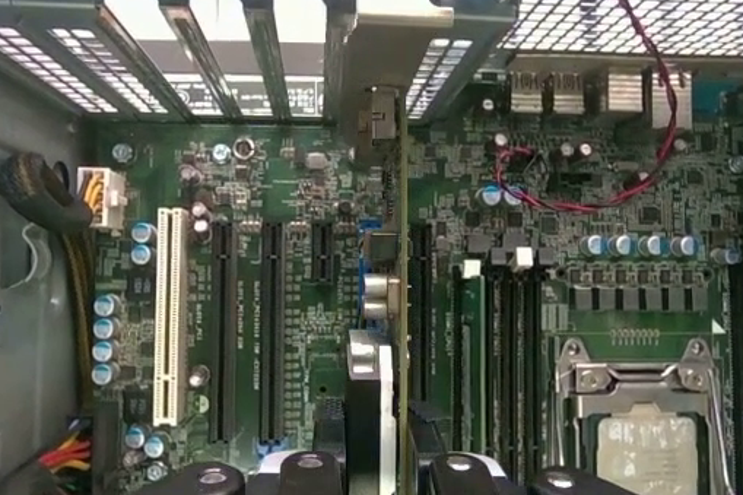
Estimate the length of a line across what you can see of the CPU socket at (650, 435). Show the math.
Real span ≈ 7.5 cm
Endpoints: (550, 434), (723, 436)
Span in the image = sqrt((723 - 550)^2 + (436 - 434)^2) = 173 px
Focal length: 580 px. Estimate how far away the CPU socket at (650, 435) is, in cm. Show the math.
Depth = focal length * real span / span in the image = 580 * 7.5 / 173 = 25.1 cm
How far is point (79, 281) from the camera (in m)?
0.229
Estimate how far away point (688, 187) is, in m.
0.254
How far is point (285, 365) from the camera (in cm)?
24.0
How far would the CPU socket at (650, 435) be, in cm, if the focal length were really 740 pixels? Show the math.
Depth = focal length * real span / span in the image = 740 * 7.5 / 173 = 32.1 cm
